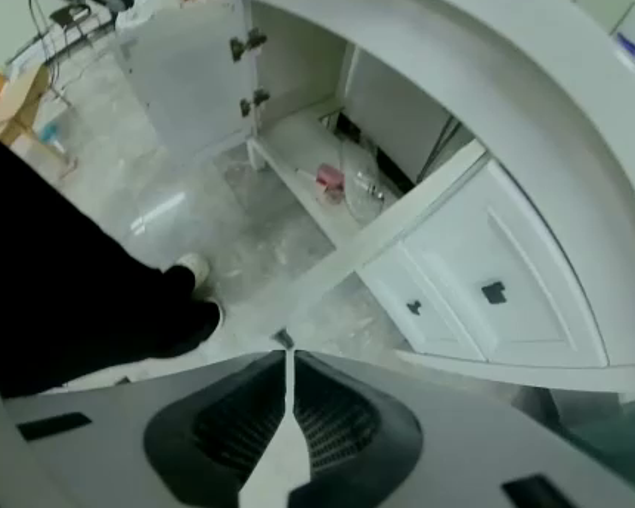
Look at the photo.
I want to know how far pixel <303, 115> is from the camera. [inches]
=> Roughly 29.7 in
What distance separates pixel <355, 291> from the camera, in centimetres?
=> Roughly 79.5 cm
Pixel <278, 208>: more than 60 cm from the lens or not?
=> Yes
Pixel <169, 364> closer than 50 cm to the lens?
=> No
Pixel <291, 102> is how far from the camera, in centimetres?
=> Roughly 70.5 cm
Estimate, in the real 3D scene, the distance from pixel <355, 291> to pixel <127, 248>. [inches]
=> Roughly 36.6 in
